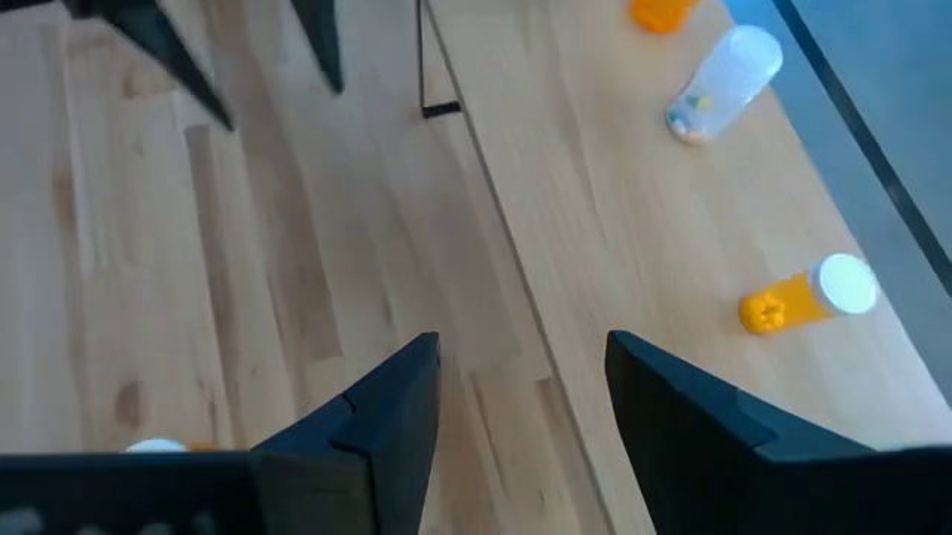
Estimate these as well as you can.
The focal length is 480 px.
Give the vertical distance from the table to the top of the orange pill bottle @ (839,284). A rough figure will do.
8 in.

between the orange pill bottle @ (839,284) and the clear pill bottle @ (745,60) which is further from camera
The clear pill bottle.

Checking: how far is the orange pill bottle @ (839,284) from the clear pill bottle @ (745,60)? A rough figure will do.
5 in.

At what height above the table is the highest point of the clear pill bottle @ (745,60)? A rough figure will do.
8 in.

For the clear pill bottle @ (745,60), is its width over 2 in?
Nope.

